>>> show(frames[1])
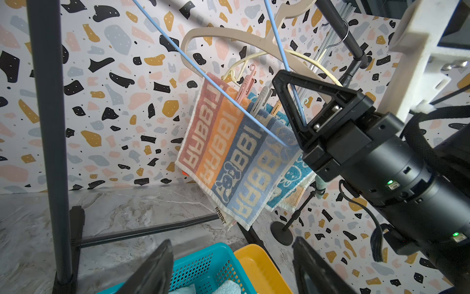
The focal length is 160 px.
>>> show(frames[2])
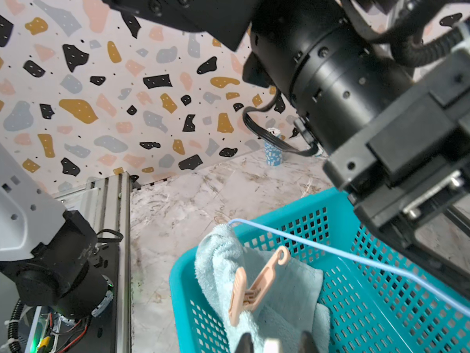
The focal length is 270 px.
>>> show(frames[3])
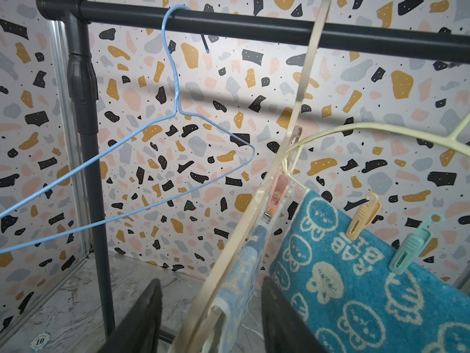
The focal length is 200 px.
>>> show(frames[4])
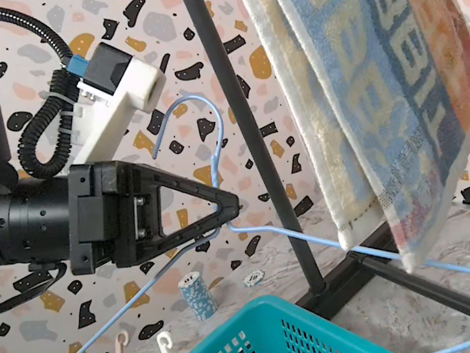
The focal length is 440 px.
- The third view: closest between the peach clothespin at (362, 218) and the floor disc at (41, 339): The peach clothespin
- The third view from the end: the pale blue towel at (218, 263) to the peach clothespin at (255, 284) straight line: 4 cm
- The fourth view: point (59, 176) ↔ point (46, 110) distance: 4 cm
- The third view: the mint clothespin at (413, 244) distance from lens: 23 cm
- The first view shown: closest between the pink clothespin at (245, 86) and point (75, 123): The pink clothespin at (245, 86)
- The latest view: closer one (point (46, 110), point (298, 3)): Point (298, 3)
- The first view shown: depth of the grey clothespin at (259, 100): 29 cm
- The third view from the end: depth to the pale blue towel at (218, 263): 24 cm
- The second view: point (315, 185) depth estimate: 52 cm
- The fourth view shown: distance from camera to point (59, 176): 34 cm
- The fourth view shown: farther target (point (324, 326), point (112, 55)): Point (324, 326)
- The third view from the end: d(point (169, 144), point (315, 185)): 36 cm
